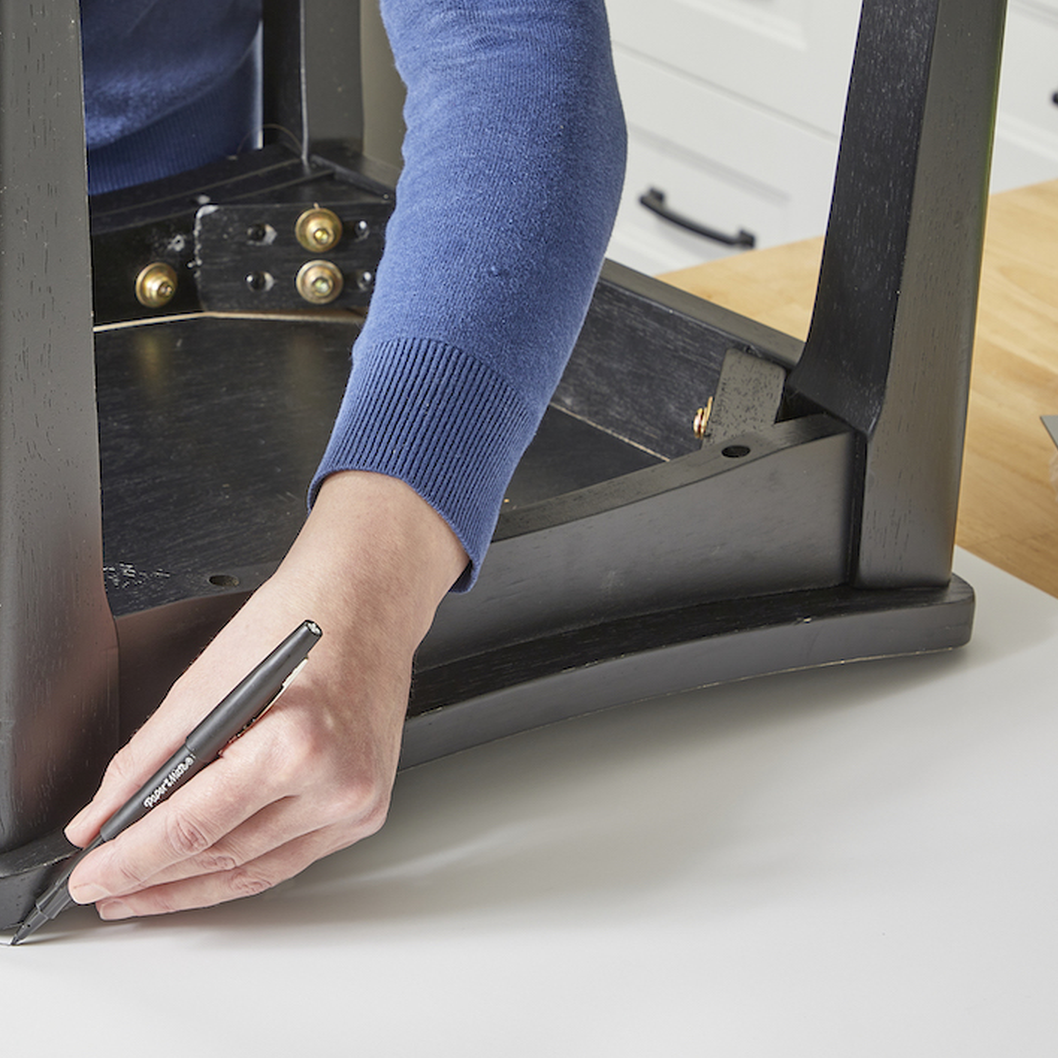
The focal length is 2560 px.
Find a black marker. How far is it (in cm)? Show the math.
Position in the image: (187, 759)
Edges: (12, 942), (317, 626)
Span in pixels = √((317 − 12)² + (942 − 626)²) = 439 px
Real span ≈ 14.0 cm
Depth = focal length × real span / span in pixels = 2560 × 14.0 / 439 = 81.6 cm
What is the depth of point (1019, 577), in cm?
106.3
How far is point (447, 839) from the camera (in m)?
0.901
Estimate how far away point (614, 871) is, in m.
0.887
